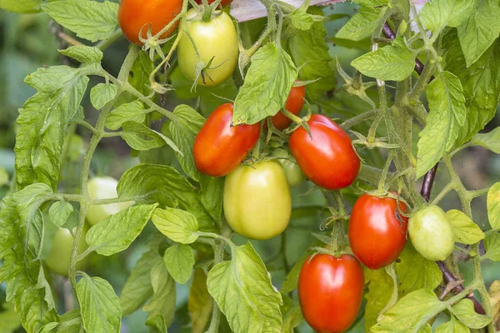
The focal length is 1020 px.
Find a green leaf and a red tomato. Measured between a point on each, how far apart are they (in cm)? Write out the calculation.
Green leaf: pixel (47, 121), depth ~ 77.8 cm
Red tomato: pixel (377, 231), depth ~ 81.3 cm
Offset in the image plane ~ 26.9 cm
Depth offset = 81.3 - 77.8 = 3.5 cm
Distance = sqrt(offset in the image plane**2 + depth offset**2) = sqrt(26.9**2 + 3.5**2) = 27.1 cm
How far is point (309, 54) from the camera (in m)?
0.959
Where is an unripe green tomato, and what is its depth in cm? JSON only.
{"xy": [257, 200], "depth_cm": 83.8}
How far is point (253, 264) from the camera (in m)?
0.817
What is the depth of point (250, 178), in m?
0.841
